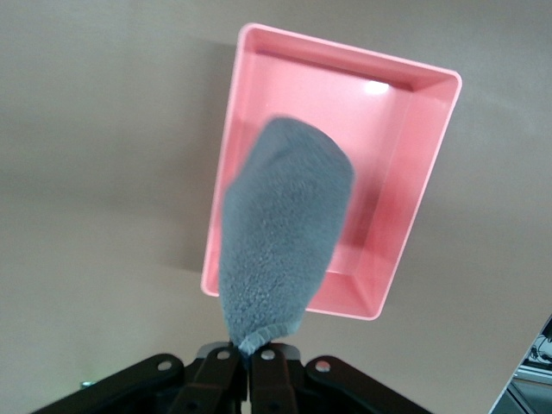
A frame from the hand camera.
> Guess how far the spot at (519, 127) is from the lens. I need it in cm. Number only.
47.5
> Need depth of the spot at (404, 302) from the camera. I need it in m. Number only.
0.565
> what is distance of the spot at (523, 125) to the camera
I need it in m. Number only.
0.474
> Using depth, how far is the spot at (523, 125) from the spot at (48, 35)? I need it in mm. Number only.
653
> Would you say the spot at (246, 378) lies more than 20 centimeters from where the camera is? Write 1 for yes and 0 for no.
0
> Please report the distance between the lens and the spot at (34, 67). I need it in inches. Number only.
17.0
